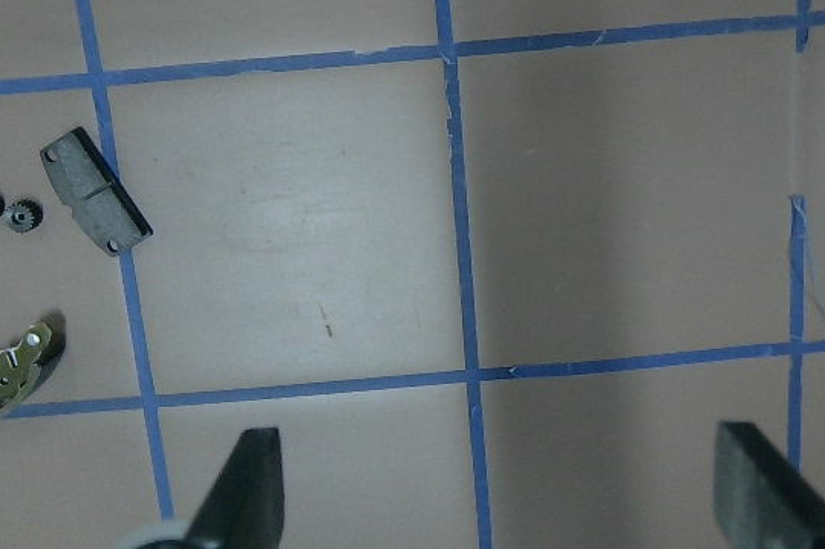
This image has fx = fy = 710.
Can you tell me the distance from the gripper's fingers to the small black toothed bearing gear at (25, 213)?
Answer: 44.8 cm.
